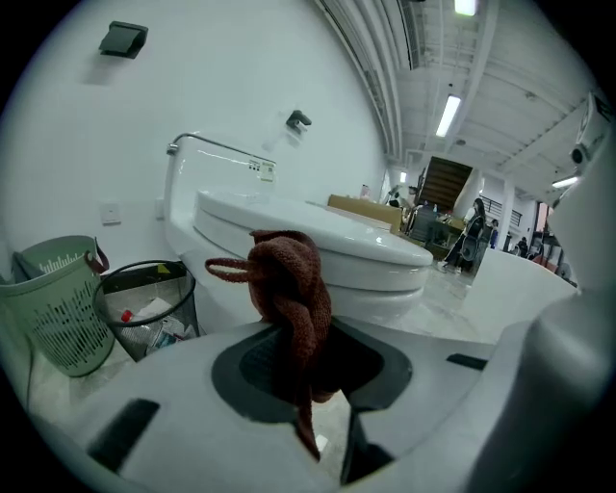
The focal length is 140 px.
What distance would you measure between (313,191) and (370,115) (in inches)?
84.53

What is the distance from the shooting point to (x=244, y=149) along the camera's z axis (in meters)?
0.430

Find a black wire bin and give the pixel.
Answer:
(149, 309)

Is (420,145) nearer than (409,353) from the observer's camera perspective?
No

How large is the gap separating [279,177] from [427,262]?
3.479 feet

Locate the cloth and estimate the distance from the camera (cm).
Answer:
(290,289), 9.6 cm

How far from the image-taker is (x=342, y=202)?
1.613m

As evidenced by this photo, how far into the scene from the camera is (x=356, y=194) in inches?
96.00

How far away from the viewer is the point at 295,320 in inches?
3.40

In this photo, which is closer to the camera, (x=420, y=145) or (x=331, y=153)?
(x=331, y=153)

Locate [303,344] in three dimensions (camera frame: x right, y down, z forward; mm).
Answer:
(-3, 62, 80)

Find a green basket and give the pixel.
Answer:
[53, 298]

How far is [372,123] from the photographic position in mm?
2164

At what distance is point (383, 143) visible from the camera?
3099 millimetres

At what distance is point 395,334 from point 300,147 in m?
1.297

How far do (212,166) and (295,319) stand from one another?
470 millimetres

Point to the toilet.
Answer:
[371,260]

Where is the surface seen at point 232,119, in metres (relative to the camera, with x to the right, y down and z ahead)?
(-0.399, -0.663, 0.576)

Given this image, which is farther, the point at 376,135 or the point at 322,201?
the point at 376,135

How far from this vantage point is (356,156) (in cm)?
196.5

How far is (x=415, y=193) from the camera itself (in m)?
3.427
